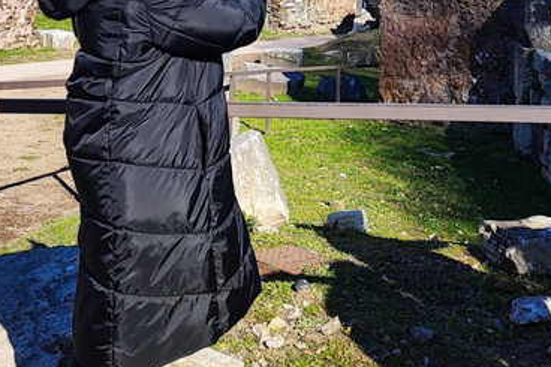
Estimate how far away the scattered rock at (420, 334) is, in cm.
321.7
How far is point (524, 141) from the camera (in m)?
6.59
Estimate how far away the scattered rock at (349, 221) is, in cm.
477.0
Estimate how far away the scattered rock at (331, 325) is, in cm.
326.2
